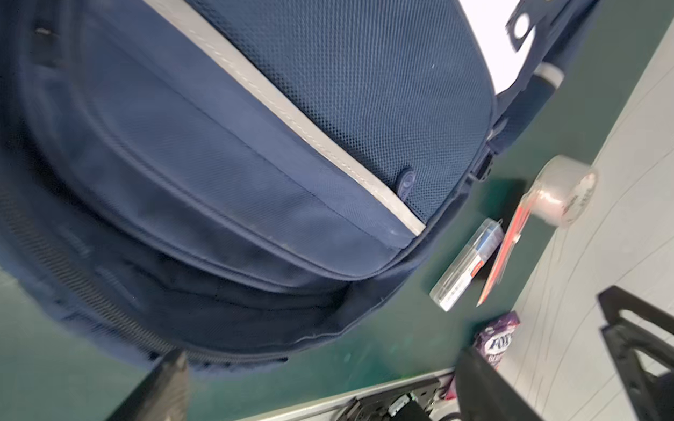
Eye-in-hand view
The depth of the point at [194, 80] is 13 centimetres.
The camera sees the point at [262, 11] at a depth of 13 centimetres.
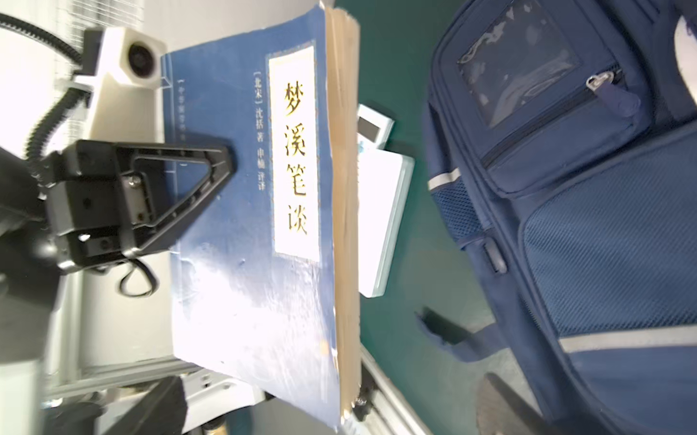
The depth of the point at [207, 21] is 55 centimetres.
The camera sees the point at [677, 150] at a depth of 20 centimetres.
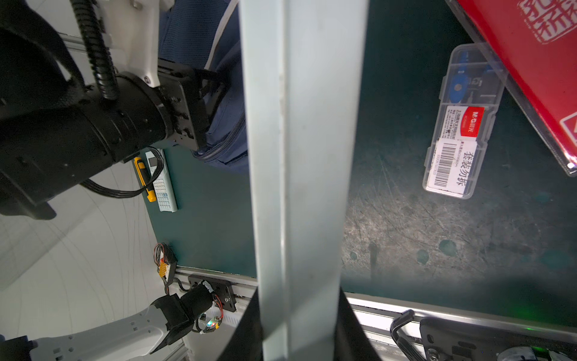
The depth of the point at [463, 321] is 22 centimetres.
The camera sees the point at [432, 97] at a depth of 20 centimetres.
